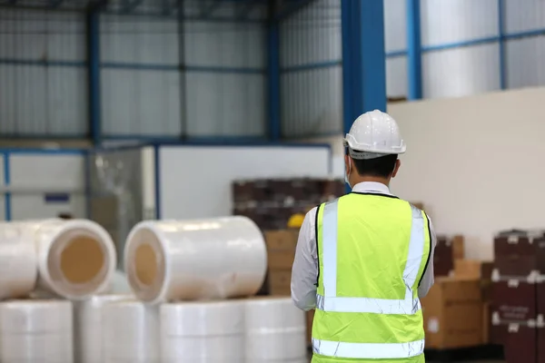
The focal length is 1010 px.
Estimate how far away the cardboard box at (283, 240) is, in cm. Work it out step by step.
Edges: (264, 238), (298, 236)
Actual size ≈ 36.1 cm
Size in the image = sqrt((298 - 264)^2 + (238 - 236)^2) = 34 px
Distance from the camera = focal length * actual size / size in the image = 1010 * 36.1 / 34 = 1072.4 cm
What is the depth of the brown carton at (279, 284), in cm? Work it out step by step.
Edges: (279, 270), (279, 296)
Actual size ≈ 27.9 cm
Size in the image = 296 - 270 = 26 px
Distance from the camera = focal length * actual size / size in the image = 1010 * 27.9 / 26 = 1083.8 cm
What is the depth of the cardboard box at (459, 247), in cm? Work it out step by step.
Edges: (457, 234), (458, 259)
Actual size ≈ 26.8 cm
Size in the image = sqrt((458 - 457)^2 + (259 - 234)^2) = 25 px
Distance from the camera = focal length * actual size / size in the image = 1010 * 26.8 / 25 = 1082.7 cm
